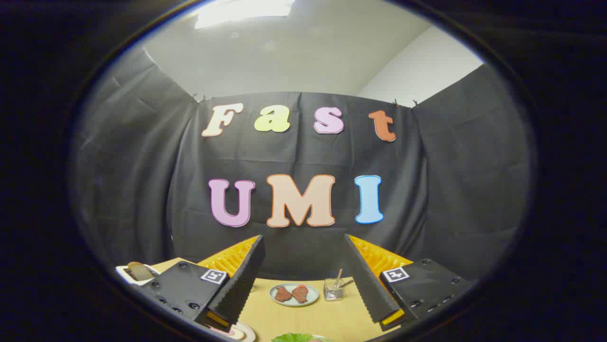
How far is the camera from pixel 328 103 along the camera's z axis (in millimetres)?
906

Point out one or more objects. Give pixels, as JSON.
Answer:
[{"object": "pale plate", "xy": [292, 302]}, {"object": "light plate", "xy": [244, 332]}, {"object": "wooden table", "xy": [332, 318]}, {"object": "white toaster", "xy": [135, 274]}, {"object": "small clear glass", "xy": [334, 289]}]

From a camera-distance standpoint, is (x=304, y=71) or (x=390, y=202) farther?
(x=304, y=71)

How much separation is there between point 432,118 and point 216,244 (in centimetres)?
162.4

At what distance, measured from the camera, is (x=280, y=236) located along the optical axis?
2.468ft

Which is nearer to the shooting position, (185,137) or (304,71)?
(185,137)

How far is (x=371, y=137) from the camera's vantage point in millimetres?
870

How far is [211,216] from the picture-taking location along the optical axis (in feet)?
2.455

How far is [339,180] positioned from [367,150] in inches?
10.59

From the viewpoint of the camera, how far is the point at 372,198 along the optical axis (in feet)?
2.607

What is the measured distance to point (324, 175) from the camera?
0.815 meters

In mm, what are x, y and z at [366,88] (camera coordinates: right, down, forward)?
(734, -1262, 1539)

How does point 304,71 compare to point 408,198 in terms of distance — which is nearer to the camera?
point 408,198

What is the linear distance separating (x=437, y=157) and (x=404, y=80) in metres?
0.854

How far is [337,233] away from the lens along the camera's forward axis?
765 mm

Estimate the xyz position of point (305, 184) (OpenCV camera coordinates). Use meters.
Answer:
(-0.009, 0.042, 0.807)

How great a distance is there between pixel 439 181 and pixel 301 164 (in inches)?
33.19

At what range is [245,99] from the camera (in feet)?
2.975
